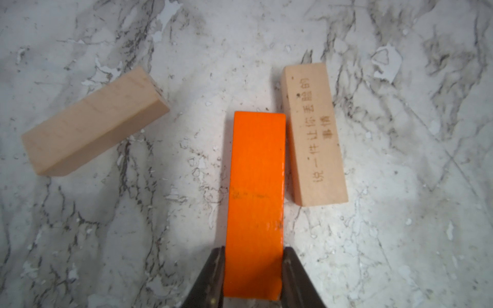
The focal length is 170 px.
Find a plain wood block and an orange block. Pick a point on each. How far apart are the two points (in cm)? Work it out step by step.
Plain wood block: pixel (113, 112), depth ≈ 9.7 cm
Orange block: pixel (255, 212), depth ≈ 8.6 cm
Gap across the image ≈ 9.3 cm
Depth gap = 9.7 - 8.6 = 1.1 cm
Total distance = √(gap across the image² + depth gap²) = √(9.3² + 1.1²) = 9.4 cm
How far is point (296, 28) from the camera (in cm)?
12.1
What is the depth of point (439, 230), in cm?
10.3
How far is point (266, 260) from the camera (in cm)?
8.3
